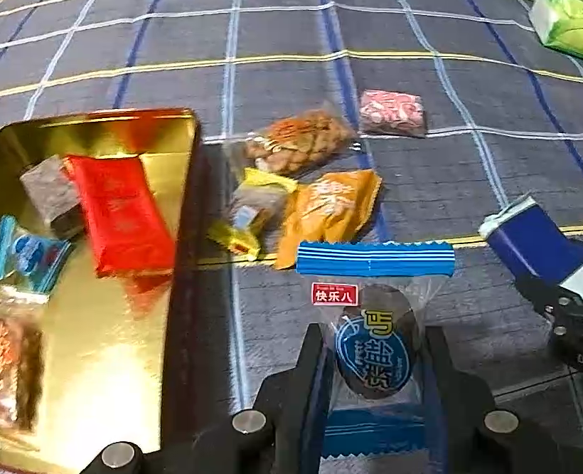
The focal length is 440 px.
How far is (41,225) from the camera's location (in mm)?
294

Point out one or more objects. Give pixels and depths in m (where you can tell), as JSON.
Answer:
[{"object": "orange packet", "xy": [333, 203], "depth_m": 0.260}, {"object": "clear blue-edged snack packet", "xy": [376, 314]}, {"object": "yellow packet", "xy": [252, 207], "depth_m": 0.277}, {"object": "open gold rectangular tin", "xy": [180, 200]}, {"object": "pink packet", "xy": [392, 112], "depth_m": 0.327}, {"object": "twisty-snack bag", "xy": [301, 143], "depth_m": 0.312}]

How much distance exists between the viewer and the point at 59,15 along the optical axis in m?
0.47

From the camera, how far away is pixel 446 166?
32.6 centimetres

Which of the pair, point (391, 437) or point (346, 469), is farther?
point (346, 469)

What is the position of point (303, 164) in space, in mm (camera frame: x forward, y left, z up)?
(316, -8, 53)

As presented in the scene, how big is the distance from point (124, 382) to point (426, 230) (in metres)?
0.22

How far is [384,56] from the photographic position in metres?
0.41

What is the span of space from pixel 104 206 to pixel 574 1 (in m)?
0.57

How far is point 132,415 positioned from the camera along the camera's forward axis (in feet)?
0.74

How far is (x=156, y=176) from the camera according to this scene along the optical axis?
0.32 metres

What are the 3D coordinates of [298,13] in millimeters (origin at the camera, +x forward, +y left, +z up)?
(455, 1, 254)

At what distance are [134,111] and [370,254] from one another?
23.7 cm

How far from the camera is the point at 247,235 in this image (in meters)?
0.27

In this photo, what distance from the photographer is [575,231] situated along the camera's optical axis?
29.3 cm

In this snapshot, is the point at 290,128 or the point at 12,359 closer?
the point at 12,359

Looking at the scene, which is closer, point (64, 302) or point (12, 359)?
point (12, 359)

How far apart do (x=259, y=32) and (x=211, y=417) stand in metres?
0.37
